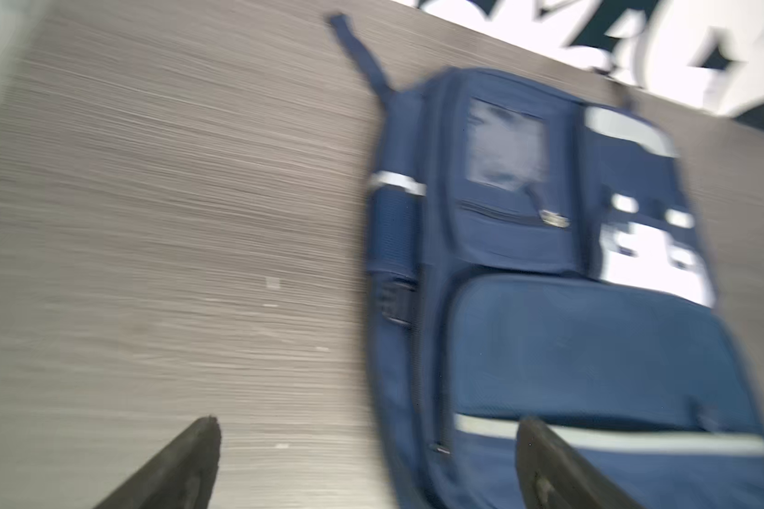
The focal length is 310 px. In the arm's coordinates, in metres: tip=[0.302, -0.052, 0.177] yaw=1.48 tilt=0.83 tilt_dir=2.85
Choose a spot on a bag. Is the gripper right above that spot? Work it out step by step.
Bag: pixel (579, 341)
Where the gripper would land: (311, 403)
Gap right in the image ≈ 0.199 m
Gap up in the image ≈ 0.042 m
Image right, in the arm's axes = (cos(yaw), sin(yaw)) = (cos(1.48), sin(1.48)) = (0.091, 0.996)
Image up, in the arm's axes = (-sin(yaw), cos(yaw)) = (-0.996, 0.091)
Move = gap right × image right + gap up × image up = 0.199 × (0.091, 0.996) + 0.042 × (-0.996, 0.091) = (-0.024, 0.202) m
Goal = tip + move = (0.302, -0.052) + (-0.024, 0.202) = (0.278, 0.150) m
Distance to move = √((-0.024)² + 0.202²) = 0.203 m
Lined up (within 0.02 m)? 0.203 ≥ 0.02, so no
